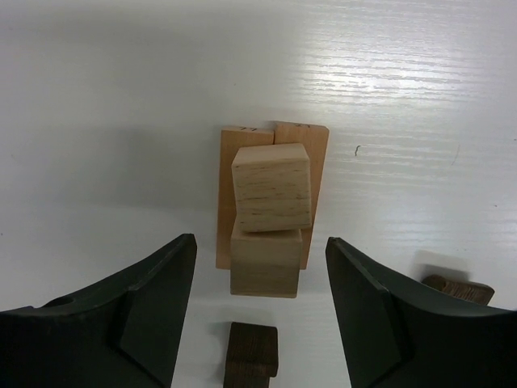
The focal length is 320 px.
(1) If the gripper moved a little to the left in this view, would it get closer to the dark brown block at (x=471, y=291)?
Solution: no
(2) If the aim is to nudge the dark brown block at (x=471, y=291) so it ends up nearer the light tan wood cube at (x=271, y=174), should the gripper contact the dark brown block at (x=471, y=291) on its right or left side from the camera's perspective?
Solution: right
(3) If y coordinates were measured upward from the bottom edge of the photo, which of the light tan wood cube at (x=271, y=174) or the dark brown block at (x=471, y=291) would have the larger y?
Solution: the light tan wood cube
